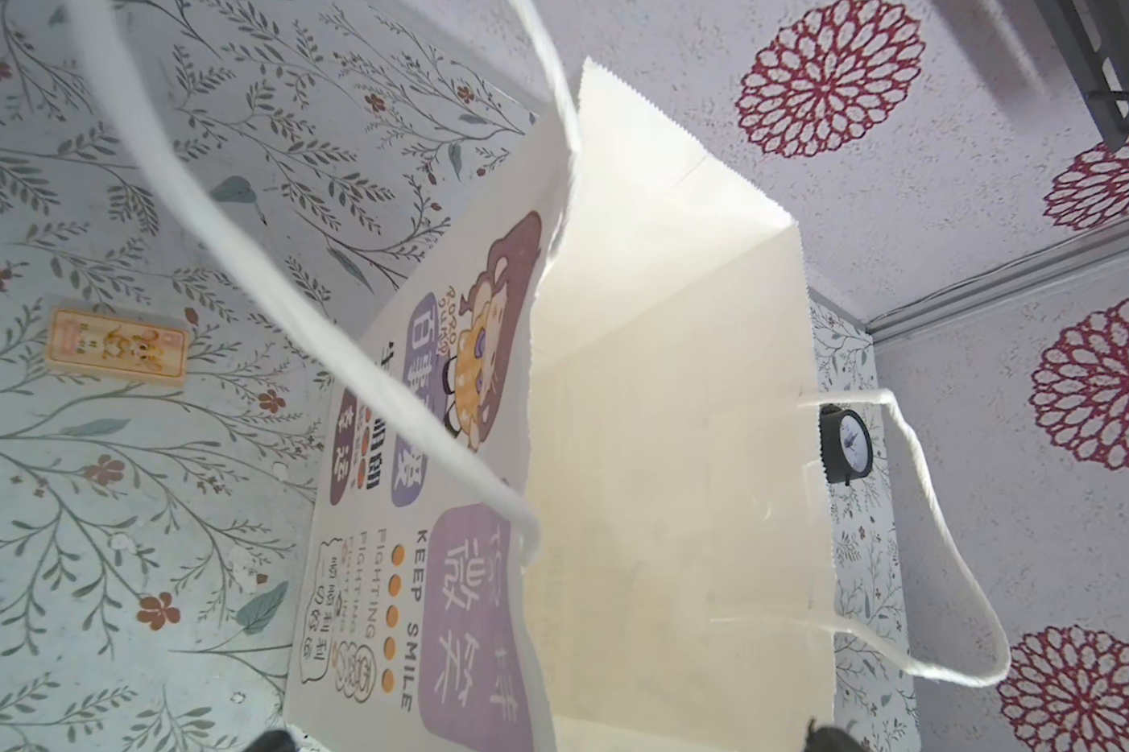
the small orange-printed card at (98, 344) measured width:
3.1 centimeters
